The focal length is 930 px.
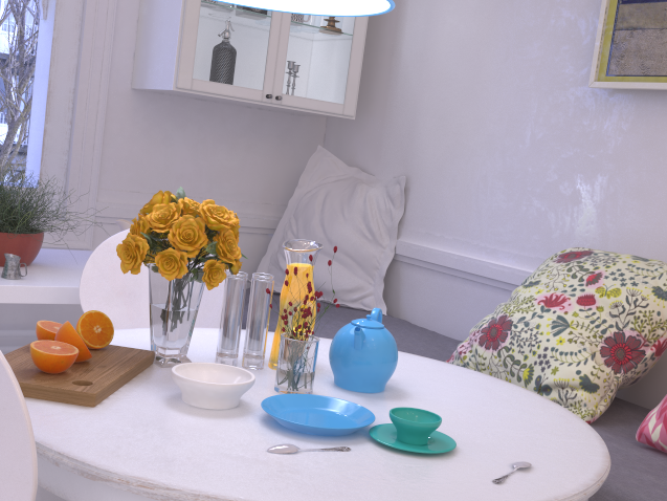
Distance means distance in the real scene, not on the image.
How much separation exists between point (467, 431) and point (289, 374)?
1.13 feet

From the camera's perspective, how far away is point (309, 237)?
12.6 ft

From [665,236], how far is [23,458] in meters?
2.12

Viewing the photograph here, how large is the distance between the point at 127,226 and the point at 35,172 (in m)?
0.73

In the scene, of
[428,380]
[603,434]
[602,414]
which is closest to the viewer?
[428,380]

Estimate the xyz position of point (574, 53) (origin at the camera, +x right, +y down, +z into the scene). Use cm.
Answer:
(80, -65, 306)

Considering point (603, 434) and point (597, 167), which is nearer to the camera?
point (603, 434)

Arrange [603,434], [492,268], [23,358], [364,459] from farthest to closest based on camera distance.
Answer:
1. [492,268]
2. [603,434]
3. [23,358]
4. [364,459]

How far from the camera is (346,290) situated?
147 inches

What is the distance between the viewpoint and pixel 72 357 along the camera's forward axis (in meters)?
1.58

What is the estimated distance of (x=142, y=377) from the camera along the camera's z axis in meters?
1.73

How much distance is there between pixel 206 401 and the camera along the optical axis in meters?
1.58

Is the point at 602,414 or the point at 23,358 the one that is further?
the point at 602,414

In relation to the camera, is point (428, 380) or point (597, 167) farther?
point (597, 167)

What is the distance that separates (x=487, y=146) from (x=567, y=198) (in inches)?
17.1

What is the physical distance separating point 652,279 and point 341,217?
1571mm

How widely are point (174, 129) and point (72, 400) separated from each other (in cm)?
243

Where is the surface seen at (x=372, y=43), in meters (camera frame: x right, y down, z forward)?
(0.17, -0.88, 3.98)

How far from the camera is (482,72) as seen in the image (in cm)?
342

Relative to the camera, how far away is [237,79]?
350cm

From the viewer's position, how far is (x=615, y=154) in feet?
9.55

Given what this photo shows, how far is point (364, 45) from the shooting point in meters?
4.02

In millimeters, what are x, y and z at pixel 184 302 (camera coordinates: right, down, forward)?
(-292, 102, 1827)
